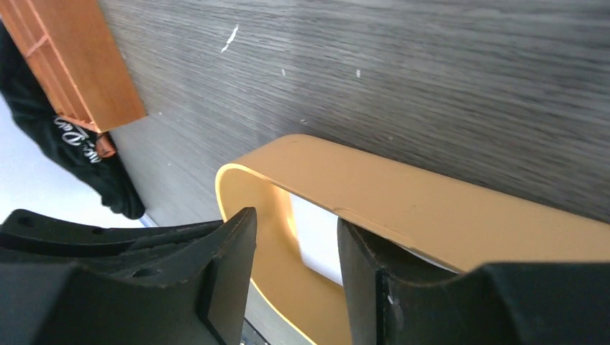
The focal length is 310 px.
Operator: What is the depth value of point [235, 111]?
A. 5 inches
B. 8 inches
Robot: B
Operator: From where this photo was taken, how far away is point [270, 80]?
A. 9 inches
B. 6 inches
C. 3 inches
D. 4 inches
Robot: B
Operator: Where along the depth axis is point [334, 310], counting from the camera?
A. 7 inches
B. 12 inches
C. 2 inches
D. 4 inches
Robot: A
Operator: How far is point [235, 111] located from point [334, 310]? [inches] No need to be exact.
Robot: 5 inches
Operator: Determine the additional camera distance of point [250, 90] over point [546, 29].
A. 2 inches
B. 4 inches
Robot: B
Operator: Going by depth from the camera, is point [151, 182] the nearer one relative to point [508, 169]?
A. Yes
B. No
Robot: B
